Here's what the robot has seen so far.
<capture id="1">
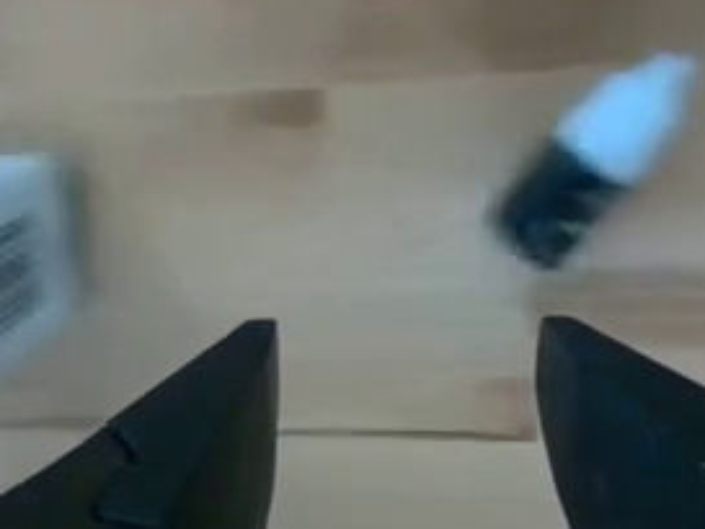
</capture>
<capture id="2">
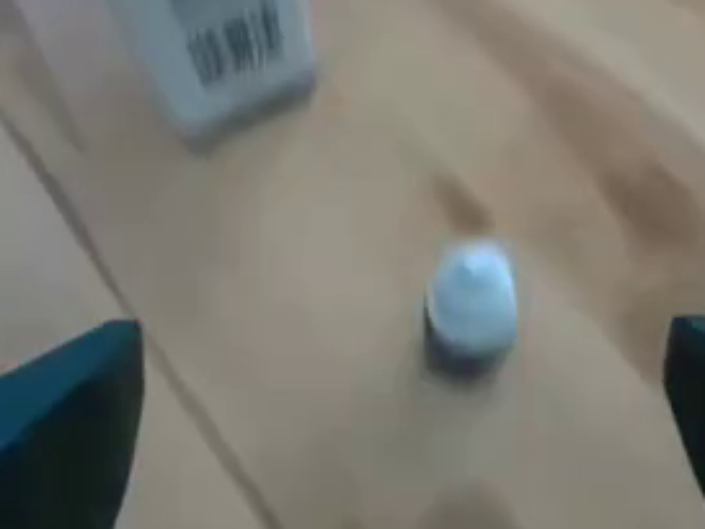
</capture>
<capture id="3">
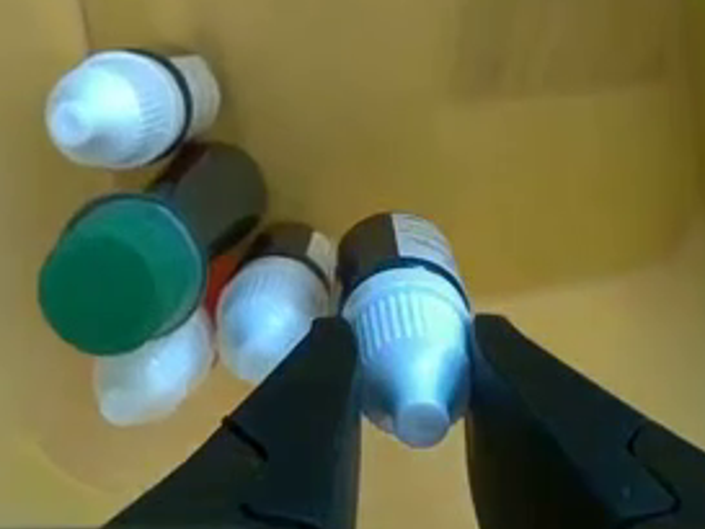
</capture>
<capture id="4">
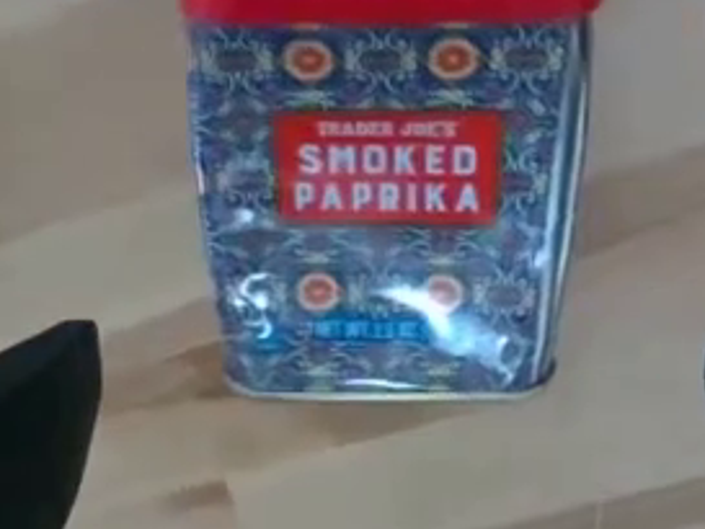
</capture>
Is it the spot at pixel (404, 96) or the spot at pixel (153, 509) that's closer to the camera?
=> The spot at pixel (404, 96)
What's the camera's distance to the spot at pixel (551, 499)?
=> Approximately 24.4 centimetres
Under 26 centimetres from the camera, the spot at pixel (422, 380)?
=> Yes
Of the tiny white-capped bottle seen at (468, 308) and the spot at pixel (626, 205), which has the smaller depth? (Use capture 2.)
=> The tiny white-capped bottle seen at (468, 308)
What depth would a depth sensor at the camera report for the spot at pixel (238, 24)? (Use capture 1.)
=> Approximately 18.4 centimetres
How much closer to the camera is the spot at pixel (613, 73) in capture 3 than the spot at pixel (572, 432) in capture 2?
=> 3.5 centimetres
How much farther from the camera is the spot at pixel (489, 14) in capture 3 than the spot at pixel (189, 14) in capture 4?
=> 2.0 centimetres
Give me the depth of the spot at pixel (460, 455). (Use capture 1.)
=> Approximately 20.8 centimetres
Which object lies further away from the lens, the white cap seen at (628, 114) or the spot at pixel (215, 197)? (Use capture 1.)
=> The spot at pixel (215, 197)
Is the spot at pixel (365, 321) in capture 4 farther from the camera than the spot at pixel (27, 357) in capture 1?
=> No
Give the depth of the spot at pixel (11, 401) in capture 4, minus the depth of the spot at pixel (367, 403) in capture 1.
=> -12.8 centimetres
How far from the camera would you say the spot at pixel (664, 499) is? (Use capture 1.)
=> Approximately 7.7 centimetres
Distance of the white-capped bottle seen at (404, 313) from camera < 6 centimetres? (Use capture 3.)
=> No
